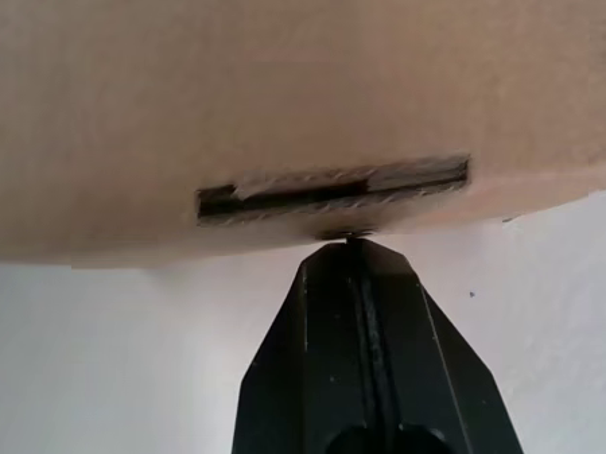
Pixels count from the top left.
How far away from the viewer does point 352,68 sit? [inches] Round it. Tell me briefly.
Around 2in.
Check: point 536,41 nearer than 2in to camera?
no
